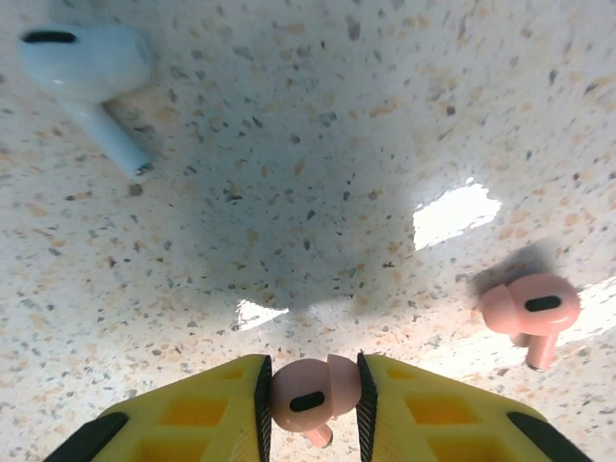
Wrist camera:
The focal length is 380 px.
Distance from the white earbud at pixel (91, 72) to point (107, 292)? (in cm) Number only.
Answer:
6
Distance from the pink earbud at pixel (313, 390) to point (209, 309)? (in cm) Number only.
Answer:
4
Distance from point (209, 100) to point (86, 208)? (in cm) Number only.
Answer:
4
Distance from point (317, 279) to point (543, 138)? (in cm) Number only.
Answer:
6
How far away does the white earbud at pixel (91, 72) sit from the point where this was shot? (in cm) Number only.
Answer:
7
